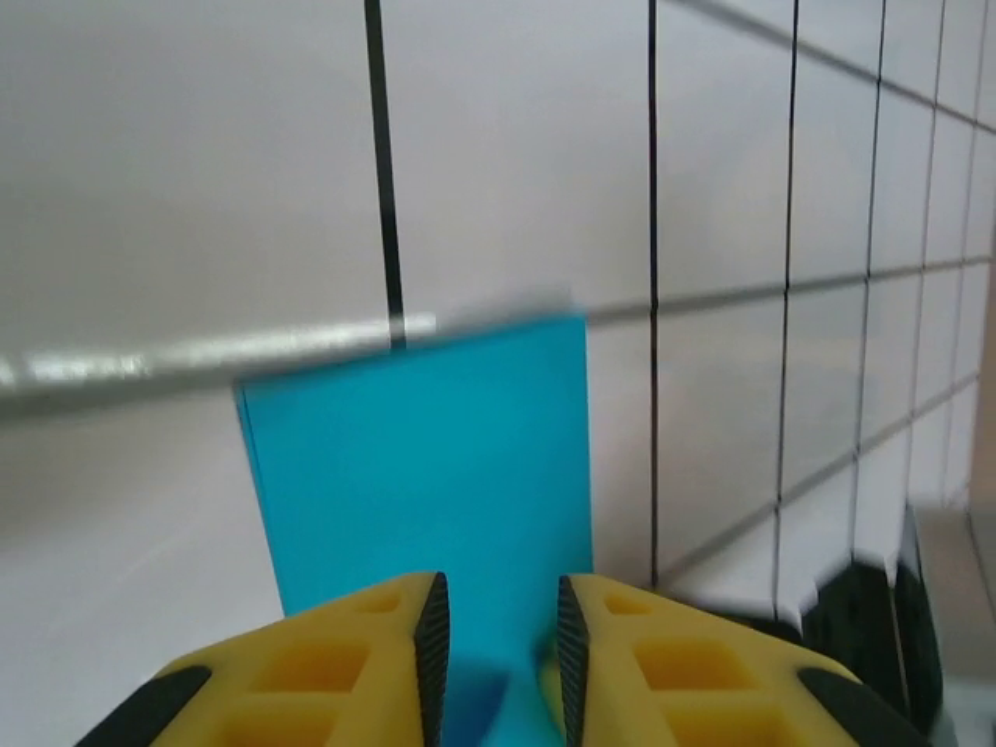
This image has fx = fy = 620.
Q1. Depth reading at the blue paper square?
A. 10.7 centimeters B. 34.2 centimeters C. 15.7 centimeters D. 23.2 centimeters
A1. C.

